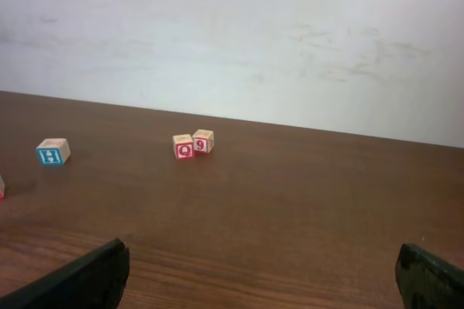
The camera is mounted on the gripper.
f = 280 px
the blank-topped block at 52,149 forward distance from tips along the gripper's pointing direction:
30.1 cm
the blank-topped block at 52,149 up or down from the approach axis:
Down
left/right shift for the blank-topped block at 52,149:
Left: 31.2 cm
